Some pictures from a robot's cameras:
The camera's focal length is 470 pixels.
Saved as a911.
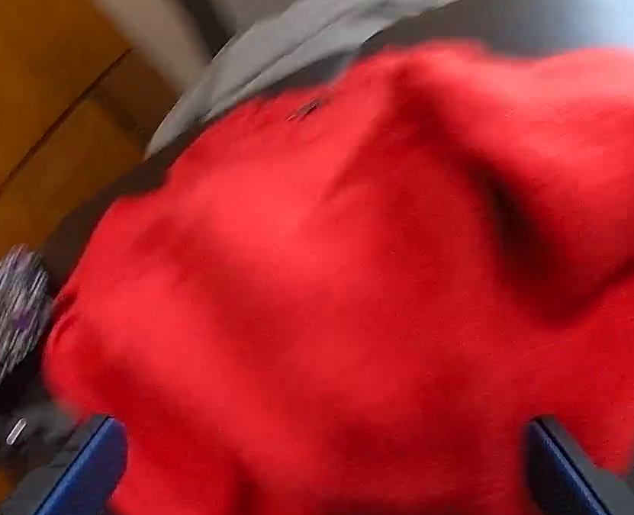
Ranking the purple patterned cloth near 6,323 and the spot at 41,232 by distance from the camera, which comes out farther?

The spot at 41,232.

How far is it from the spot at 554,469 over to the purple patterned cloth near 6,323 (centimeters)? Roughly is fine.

Roughly 58 cm.

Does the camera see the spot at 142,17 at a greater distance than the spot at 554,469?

Yes.

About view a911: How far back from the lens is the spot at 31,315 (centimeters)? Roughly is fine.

Roughly 48 cm.

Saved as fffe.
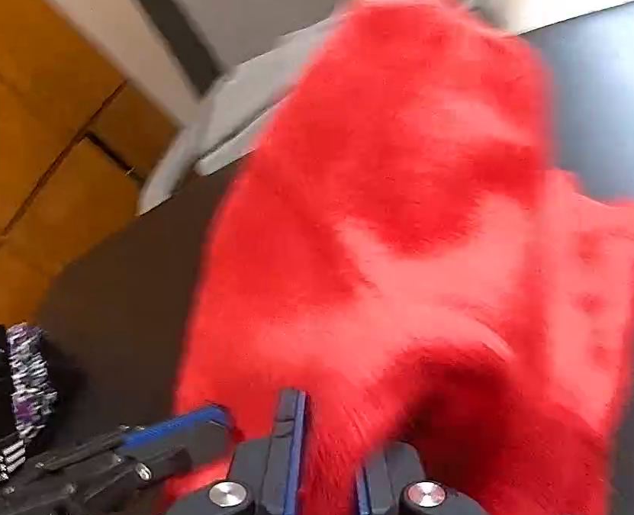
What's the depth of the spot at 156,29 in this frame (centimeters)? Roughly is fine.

Roughly 108 cm.

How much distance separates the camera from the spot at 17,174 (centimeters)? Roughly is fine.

Roughly 115 cm.

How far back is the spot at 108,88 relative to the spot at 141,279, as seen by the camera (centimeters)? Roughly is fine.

Roughly 98 cm.

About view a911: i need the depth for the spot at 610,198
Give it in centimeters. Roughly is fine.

Roughly 11 cm.

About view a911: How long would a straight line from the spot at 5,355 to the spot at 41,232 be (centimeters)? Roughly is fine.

Roughly 78 cm.

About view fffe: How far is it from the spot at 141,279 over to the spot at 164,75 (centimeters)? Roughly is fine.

Roughly 128 cm.

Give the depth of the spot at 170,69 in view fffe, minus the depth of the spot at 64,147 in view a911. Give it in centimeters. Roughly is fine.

28 cm.

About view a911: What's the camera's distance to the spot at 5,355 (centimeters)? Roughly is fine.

Roughly 45 cm.

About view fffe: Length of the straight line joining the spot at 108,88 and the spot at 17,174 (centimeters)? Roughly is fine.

Roughly 49 cm.

